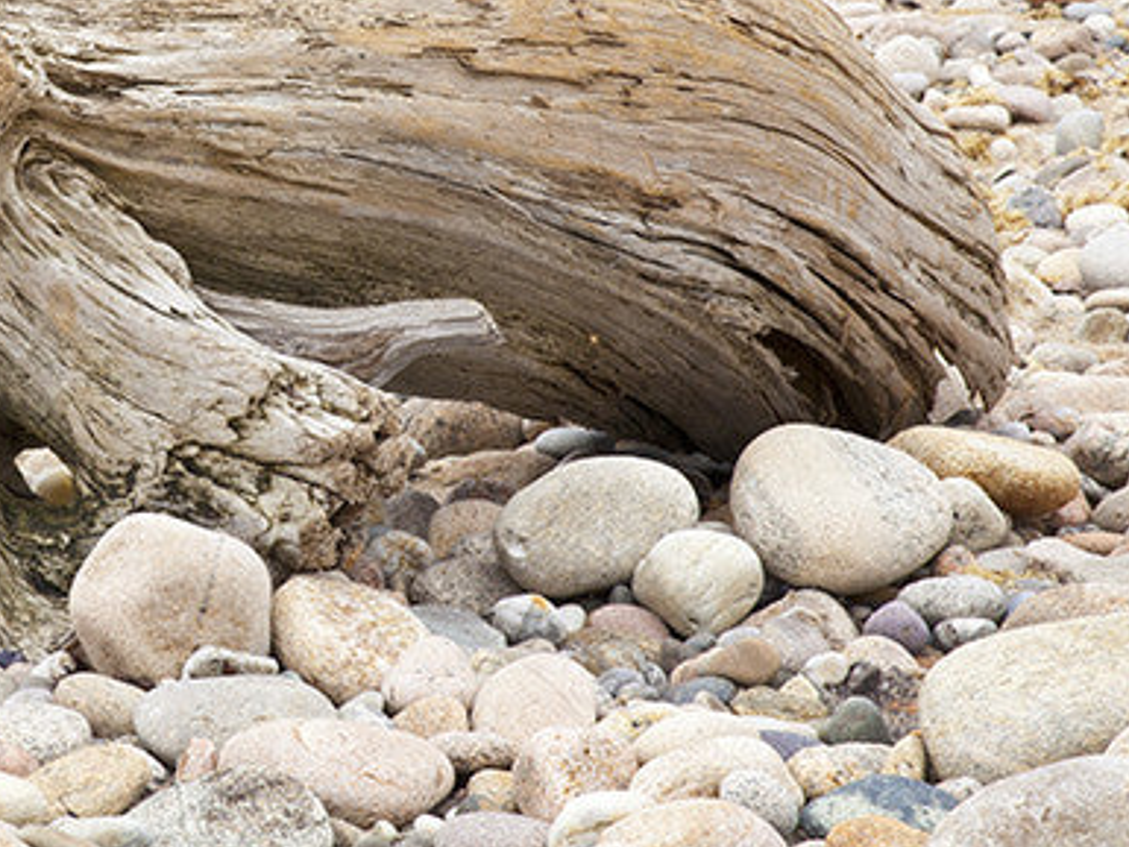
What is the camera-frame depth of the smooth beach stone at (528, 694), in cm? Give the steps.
Edge pixels: (470, 719), (597, 680)
True span across the line of sight: about 18.2 cm
Span in pixels = sqrt((597 - 470)^2 + (719 - 680)^2) = 133 px
Focal length: about 4240 px
Distance = focal length * true span / span in pixels = 4240 * 18.2 / 133 = 580.2 cm
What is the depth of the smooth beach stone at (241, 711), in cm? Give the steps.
Edge pixels: (138, 744), (314, 688)
True span across the line of sight: about 25.1 cm
Span in pixels = sqrt((314 - 138)^2 + (744 - 688)^2) = 185 px
Distance = focal length * true span / span in pixels = 4240 * 25.1 / 185 = 575.3 cm
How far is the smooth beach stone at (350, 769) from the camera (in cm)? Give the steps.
Edge pixels: (237, 734), (446, 797)
True span across the line of sight: about 27.9 cm
Span in pixels = sqrt((446 - 237)^2 + (797 - 734)^2) = 218 px
Distance = focal length * true span / span in pixels = 4240 * 27.9 / 218 = 542.6 cm
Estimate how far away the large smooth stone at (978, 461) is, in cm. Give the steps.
Edge pixels: (890, 444), (1083, 500)
True span across the line of sight: about 34.1 cm
Span in pixels = sqrt((1083 - 890)^2 + (500 - 444)^2) = 201 px
Distance = focal length * true span / span in pixels = 4240 * 34.1 / 201 = 719.3 cm
